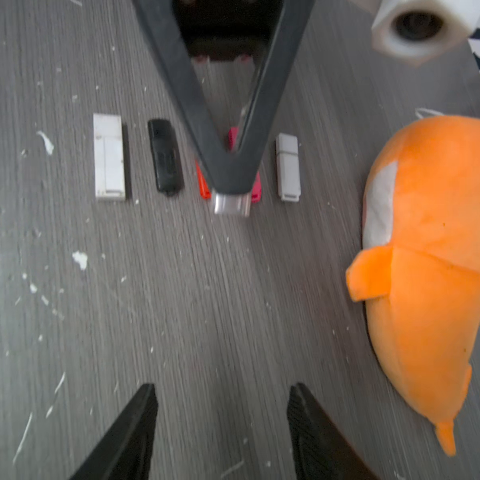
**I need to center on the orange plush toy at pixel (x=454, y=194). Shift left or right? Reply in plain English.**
Right, judging by the image.

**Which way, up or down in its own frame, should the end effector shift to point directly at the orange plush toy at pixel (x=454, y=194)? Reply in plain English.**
Move up.

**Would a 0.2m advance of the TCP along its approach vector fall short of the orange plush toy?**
no

